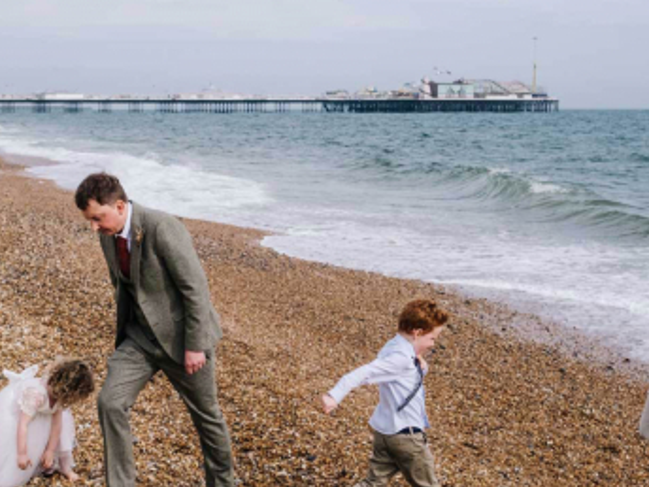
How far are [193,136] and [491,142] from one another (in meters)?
23.2

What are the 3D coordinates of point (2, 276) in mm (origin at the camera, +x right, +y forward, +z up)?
(-3961, 10065, -404)

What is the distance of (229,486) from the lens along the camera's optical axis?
186 inches

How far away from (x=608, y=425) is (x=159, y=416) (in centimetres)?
387

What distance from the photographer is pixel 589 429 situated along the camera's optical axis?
7405 millimetres

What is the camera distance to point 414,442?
434 centimetres

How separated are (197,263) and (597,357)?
6.42 m

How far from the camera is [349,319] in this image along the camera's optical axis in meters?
10.3

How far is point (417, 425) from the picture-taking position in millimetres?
4339

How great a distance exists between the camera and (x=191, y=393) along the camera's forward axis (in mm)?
4464

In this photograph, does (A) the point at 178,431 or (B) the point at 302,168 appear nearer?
(A) the point at 178,431

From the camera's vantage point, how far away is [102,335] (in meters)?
8.09

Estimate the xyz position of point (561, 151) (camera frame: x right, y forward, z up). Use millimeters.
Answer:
(13941, 52818, 5414)

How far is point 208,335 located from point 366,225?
15.2 metres

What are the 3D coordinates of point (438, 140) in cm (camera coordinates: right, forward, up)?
(834, 6486, 762)

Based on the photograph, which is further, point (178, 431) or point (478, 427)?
point (478, 427)

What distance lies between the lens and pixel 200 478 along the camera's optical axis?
207 inches

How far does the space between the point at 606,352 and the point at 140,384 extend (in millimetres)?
6824

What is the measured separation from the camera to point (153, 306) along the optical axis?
4.29 metres

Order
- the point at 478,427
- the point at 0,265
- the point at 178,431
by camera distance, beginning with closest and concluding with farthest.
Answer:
the point at 178,431
the point at 478,427
the point at 0,265

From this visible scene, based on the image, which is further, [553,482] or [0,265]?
[0,265]

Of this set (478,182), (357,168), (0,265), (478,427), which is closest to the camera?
(478,427)

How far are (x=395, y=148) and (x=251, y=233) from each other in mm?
36046
